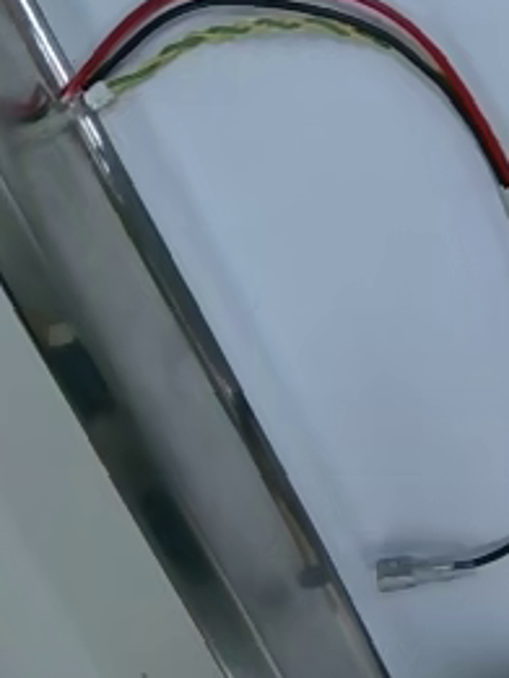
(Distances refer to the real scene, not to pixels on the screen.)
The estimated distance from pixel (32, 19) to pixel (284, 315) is 8 centimeters.
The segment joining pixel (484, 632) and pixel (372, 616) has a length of 3 centimeters.
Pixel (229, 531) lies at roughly 22 centimeters from the camera.
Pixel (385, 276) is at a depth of 22 centimeters.
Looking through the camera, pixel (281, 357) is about 23 centimeters away.
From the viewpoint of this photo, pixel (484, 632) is 24 centimeters away.
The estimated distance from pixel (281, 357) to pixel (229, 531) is 4 centimeters.
